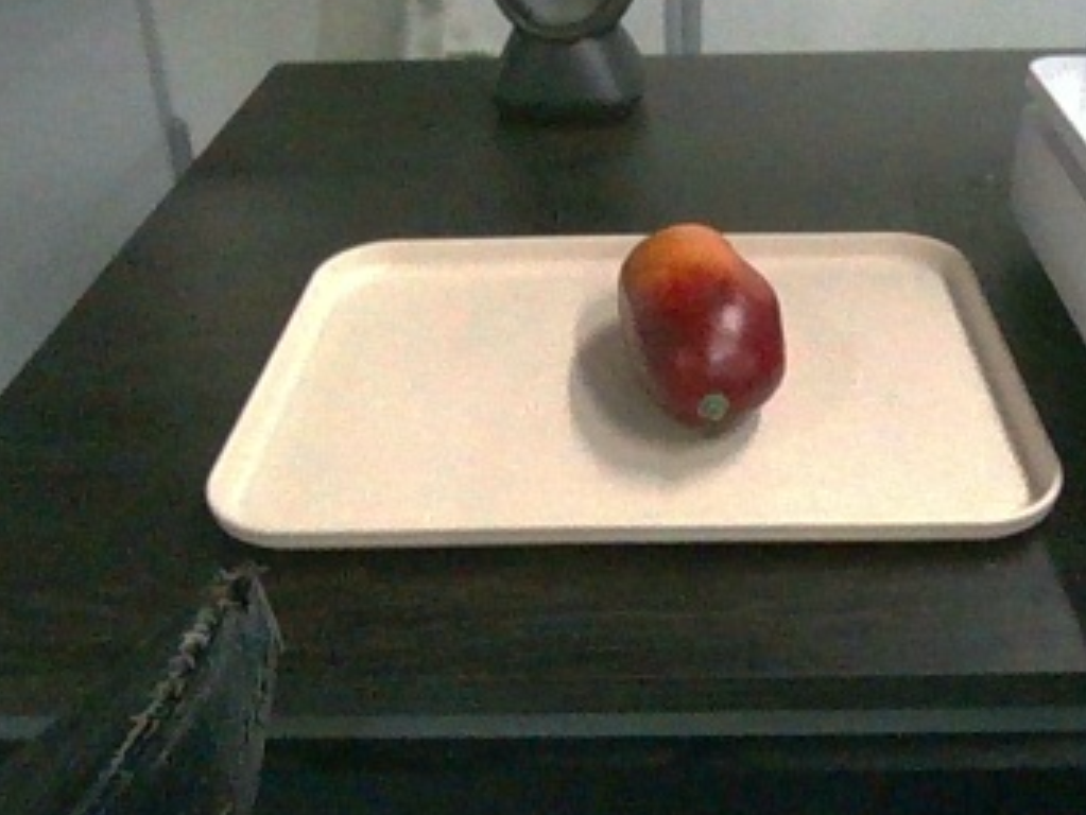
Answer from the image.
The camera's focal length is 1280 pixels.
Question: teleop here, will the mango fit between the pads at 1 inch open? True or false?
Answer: False

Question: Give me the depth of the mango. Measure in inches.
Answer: Approximately 18.7 inches

